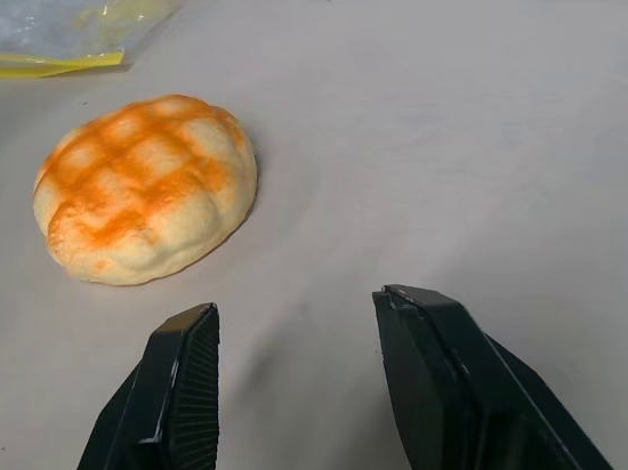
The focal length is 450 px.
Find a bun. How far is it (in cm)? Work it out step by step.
Pixel: (144, 188)
Edges: (41, 233), (253, 148)
Size in pixels = √((253 − 41)² + (233 − 148)²) = 228 px
Actual size ≈ 8.9 cm
Depth = focal length × actual size ÷ size in pixels = 450 × 8.9 ÷ 228 = 17.6 cm
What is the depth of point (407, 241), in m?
0.16
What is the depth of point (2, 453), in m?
0.14
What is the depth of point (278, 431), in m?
0.12
